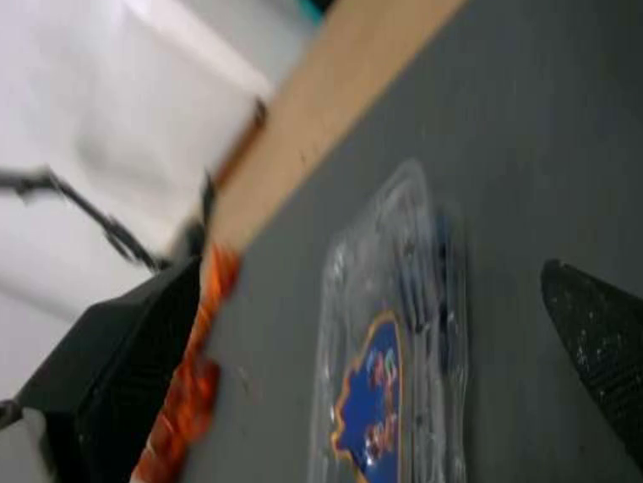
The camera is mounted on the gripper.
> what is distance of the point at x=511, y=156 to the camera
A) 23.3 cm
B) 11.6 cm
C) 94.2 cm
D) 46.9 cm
A) 23.3 cm
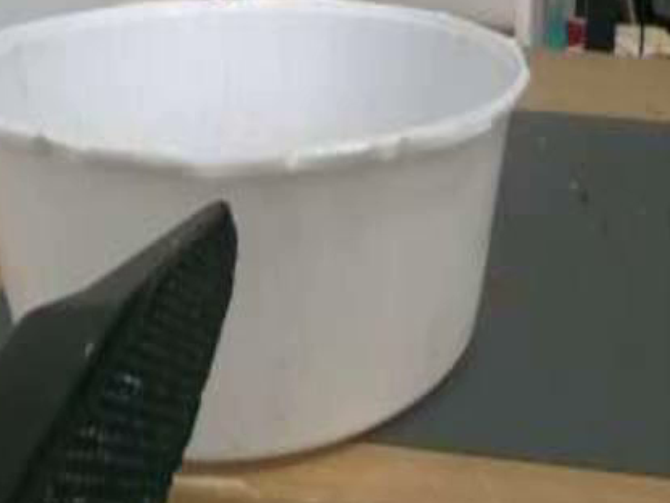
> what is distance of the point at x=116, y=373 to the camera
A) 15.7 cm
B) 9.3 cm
B) 9.3 cm
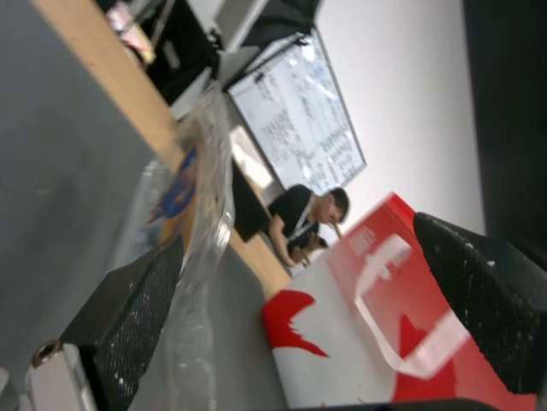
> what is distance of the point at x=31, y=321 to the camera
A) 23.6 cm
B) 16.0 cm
B) 16.0 cm
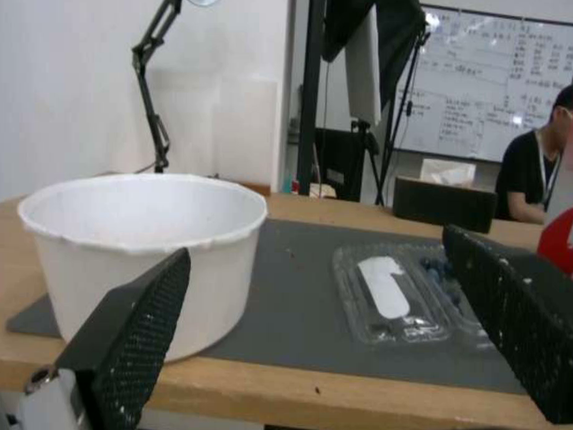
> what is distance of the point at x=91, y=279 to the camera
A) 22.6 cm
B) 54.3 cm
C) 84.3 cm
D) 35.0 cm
A) 22.6 cm
